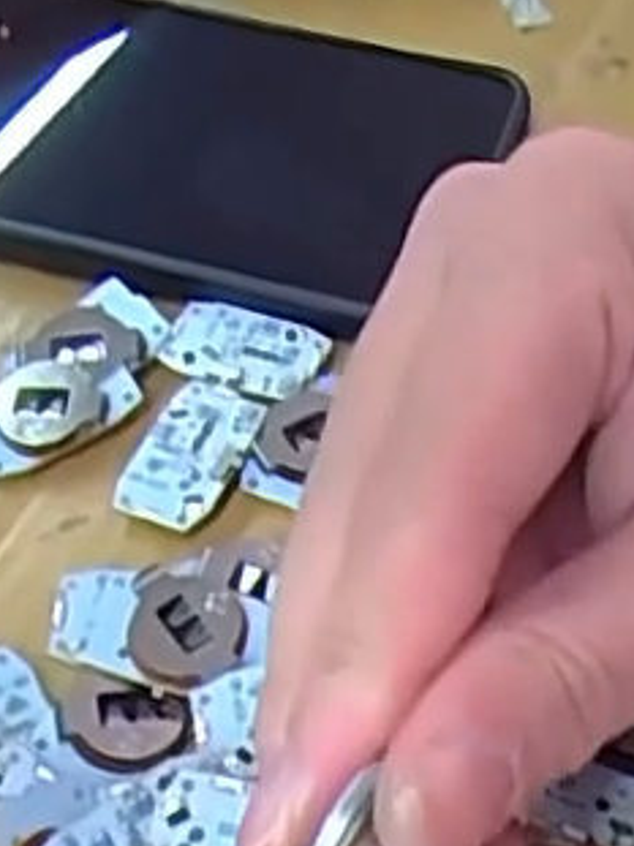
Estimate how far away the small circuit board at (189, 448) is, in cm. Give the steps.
Edge pixels: (223, 385), (153, 525)
Physical size ≈ 2.8 cm
Size in the image = √((223 − 153)² + (525 − 385)²) = 157 px
Focal length ≈ 1530 px
Distance from the camera = focal length × physical size ÷ size in the image = 1530 × 2.8 ÷ 157 = 27.3 cm
